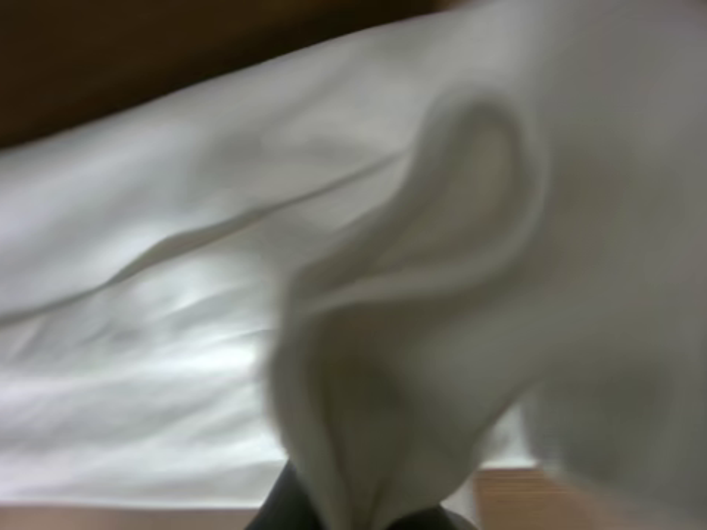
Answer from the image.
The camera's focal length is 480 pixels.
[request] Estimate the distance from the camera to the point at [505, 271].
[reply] 141 mm
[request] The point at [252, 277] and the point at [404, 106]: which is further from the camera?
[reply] the point at [252, 277]
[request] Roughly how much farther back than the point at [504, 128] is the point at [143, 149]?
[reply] 31 mm
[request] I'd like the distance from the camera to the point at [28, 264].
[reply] 189 mm
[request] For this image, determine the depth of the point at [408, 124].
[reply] 131 mm
